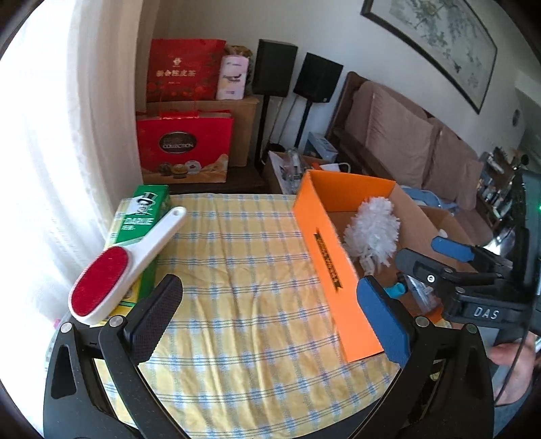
farther object (the green carton at (x=142, y=223) | the lint brush at (x=125, y=263)) = the green carton
depth at the spot at pixel (x=298, y=370) = 19.9 centimeters
nearer to lens (the spot at pixel (x=389, y=251) / the spot at pixel (x=423, y=162)) = the spot at pixel (x=389, y=251)
the spot at pixel (x=105, y=171)/the spot at pixel (x=134, y=196) farther from lens = the spot at pixel (x=105, y=171)
depth reading for the spot at pixel (x=311, y=352) = 21.8 centimeters
sensor-to-spot at pixel (x=257, y=318) distance = 24.1 centimeters
